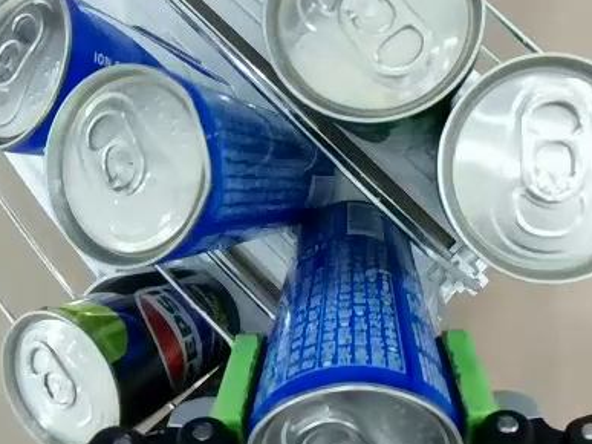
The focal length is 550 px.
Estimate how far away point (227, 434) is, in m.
0.102
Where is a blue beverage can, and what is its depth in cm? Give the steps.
Location: (354, 336)
Edge pixels: (260, 368), (445, 368)
Size in the image = 445 - 260 = 185 px
True size ≈ 4.3 cm
Distance from the camera = focal length * true size / size in the image = 550 * 4.3 / 185 = 12.8 cm
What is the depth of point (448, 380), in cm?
12.6
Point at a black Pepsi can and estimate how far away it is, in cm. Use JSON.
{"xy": [72, 368], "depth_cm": 15.4}
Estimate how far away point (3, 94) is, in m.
0.134
